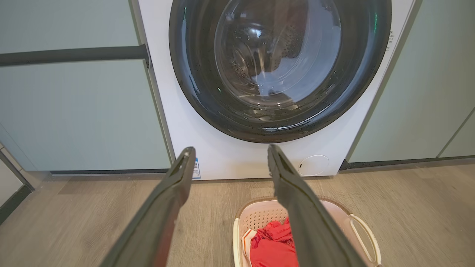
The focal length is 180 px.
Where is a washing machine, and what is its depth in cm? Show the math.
Position in the image: (269, 66)
Edges: (157, 89), (377, 89)
Span in the image = 377 - 157 = 220 px
Physical span ≈ 59.8 cm
Depth = focal length * physical span / span in the image = 180 * 59.8 / 220 = 48.9 cm
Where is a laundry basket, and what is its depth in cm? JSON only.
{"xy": [262, 210], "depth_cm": 50.1}
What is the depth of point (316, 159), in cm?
64.6
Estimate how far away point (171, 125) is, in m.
0.539
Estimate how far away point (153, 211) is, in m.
0.065
